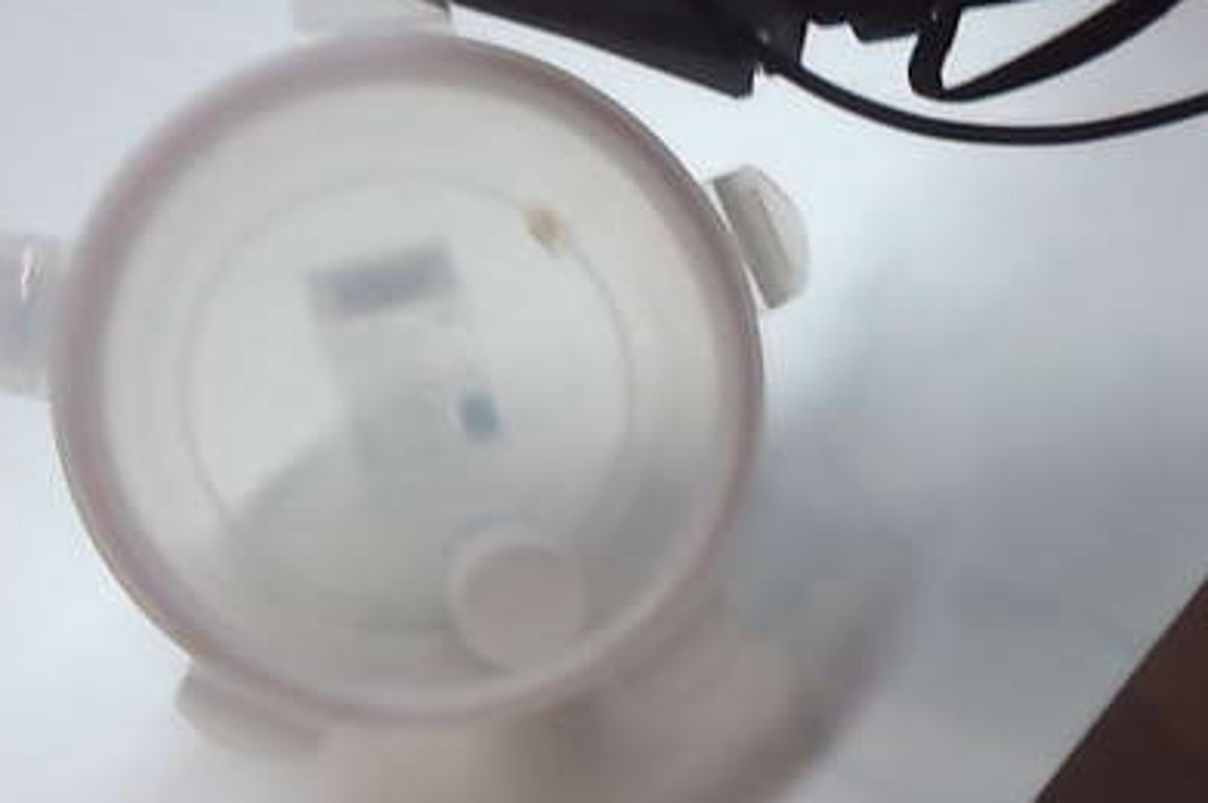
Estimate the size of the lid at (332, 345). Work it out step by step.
True size ≈ 14.9 cm
Endpoints: (84, 235), (725, 519)
Size in the image = √((725 − 84)² + (519 − 235)²) = 701 px
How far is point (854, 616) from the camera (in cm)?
41.6
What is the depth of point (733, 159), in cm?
49.5
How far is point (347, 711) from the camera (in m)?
0.306
